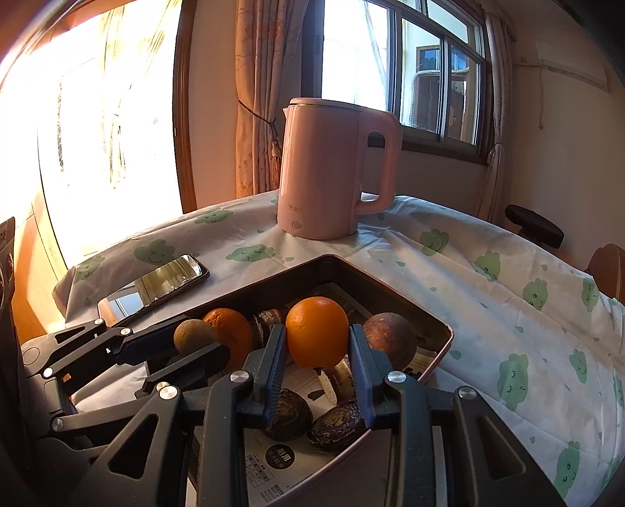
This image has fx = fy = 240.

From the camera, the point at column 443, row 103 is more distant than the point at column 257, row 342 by 1051 mm.
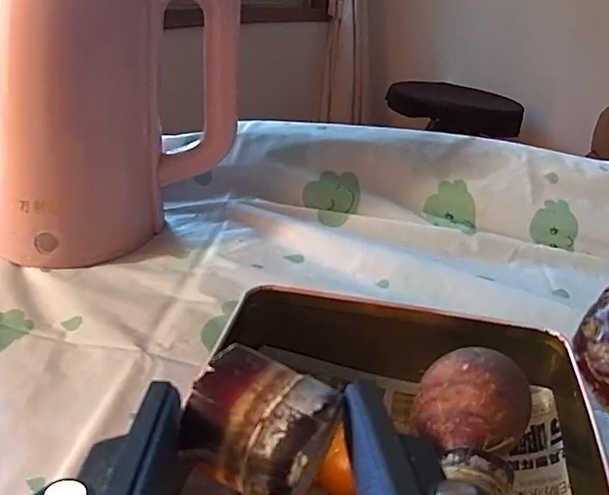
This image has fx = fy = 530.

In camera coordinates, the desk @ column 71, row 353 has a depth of 243 mm.
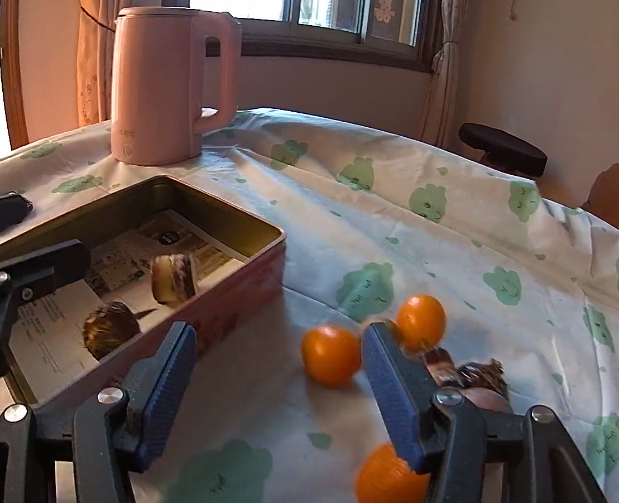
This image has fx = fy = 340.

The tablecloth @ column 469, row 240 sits 342 mm from the camera.
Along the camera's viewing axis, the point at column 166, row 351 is 94 mm out.
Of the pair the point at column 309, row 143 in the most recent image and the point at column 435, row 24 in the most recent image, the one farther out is the point at column 435, row 24 in the most recent image.
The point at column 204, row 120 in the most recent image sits 417 mm from the camera.
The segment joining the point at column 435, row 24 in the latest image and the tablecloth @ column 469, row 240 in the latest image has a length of 2190 mm.
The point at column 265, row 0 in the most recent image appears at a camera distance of 1167 mm.
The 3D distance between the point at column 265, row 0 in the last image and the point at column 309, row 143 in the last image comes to 1191 mm.
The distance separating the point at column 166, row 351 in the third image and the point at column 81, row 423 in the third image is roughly 38 mm.
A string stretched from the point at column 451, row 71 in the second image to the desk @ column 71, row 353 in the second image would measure 2499 mm.
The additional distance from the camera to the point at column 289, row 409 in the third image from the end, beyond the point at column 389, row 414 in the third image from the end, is 67 mm.
